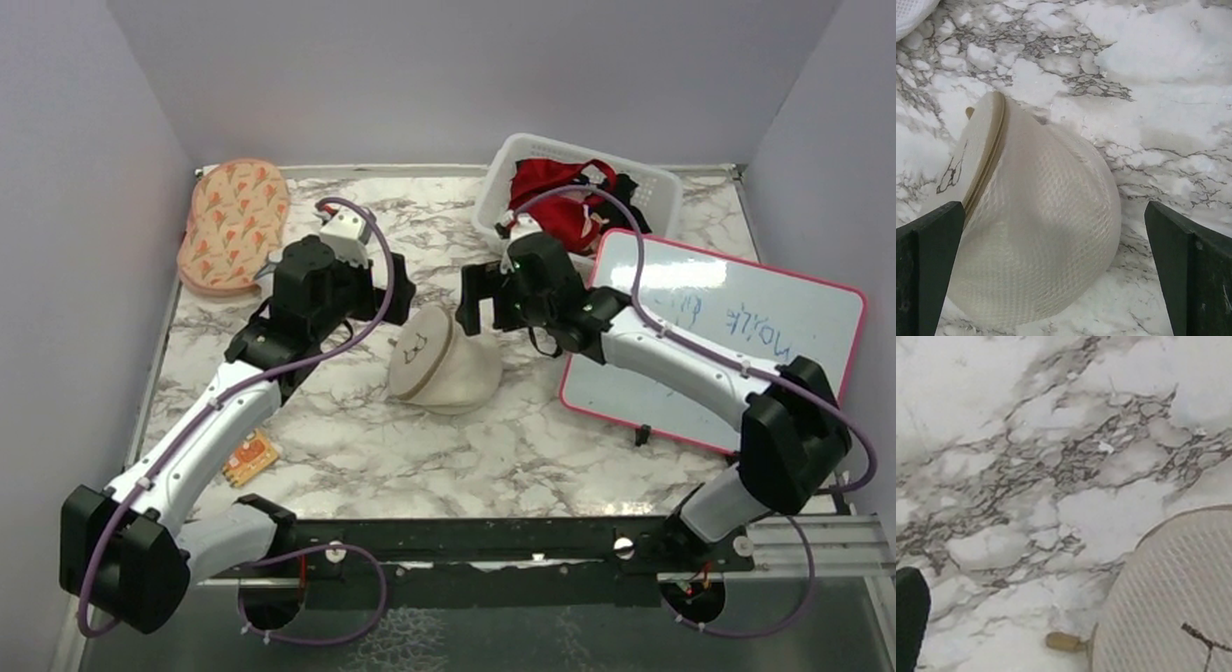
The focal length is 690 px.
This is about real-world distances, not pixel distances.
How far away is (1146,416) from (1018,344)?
8.4cm

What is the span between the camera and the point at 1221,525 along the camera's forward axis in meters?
0.275

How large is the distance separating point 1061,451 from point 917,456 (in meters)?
0.076

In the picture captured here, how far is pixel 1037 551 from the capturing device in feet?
1.205

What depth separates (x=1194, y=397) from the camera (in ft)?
1.299

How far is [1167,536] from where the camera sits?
296mm

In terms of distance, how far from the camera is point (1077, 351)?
40.3 centimetres

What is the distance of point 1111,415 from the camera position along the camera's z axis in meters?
0.392

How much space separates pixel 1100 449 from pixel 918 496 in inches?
3.88

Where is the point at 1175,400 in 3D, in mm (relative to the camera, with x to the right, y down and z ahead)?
(65, -60, 395)

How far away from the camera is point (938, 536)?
36.9cm

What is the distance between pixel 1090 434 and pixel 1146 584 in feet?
0.378

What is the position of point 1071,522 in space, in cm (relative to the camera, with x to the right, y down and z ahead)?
(0.5, 1.0, 37.2)

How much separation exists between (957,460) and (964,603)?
0.077 meters

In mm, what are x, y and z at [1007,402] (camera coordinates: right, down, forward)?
(-30, -56, 392)

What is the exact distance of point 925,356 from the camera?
15.73 inches

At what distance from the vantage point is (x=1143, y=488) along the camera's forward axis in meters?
0.379
